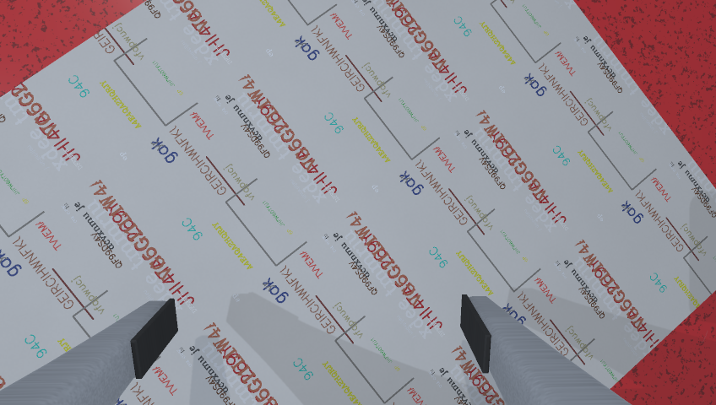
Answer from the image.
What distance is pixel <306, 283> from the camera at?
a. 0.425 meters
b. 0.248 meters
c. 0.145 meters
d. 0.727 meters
c.

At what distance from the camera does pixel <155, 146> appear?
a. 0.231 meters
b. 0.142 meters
b.

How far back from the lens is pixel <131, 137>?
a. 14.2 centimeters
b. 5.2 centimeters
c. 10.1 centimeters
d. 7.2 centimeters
a.

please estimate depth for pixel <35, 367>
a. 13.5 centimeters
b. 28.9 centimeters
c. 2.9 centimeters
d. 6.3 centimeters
a.

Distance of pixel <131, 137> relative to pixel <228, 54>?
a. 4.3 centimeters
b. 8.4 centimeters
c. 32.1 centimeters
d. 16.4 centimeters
a.

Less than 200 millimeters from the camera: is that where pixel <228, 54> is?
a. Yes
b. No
a.

